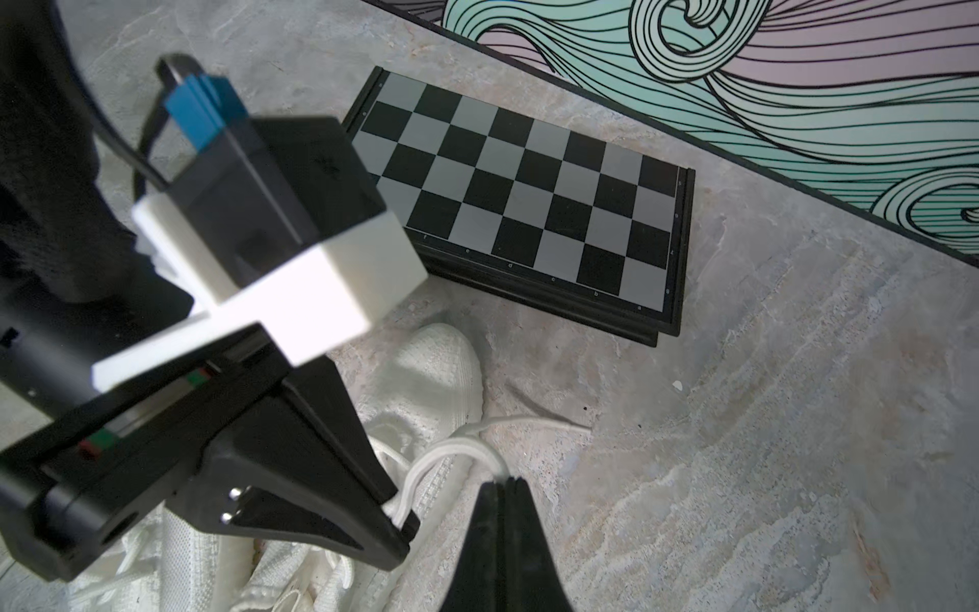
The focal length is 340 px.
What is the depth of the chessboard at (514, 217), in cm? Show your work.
True size ≈ 16.1 cm
Edges: (490, 291), (546, 122)
Apparent size = √((546 - 490)² + (291 - 122)²) = 178 px
Distance = focal length · true size / apparent size = 340 · 16.1 / 178 = 30.8 cm
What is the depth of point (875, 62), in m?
0.30
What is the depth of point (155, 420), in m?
0.10
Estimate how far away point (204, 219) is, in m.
0.07
